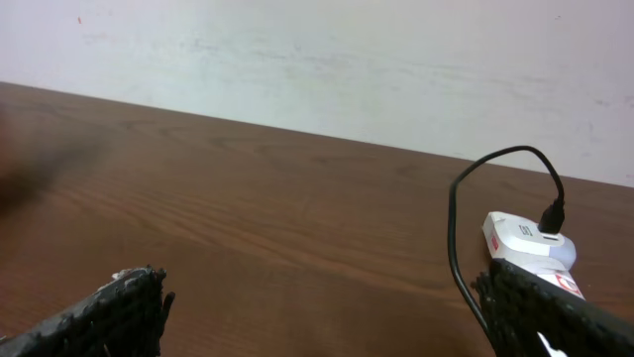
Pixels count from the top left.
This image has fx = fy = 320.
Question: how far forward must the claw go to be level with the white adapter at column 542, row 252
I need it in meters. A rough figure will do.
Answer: About 0.18 meters, forward only.

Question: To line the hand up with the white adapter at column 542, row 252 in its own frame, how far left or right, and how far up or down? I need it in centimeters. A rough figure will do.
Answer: You'd move 22 centimeters right and 12 centimeters down.

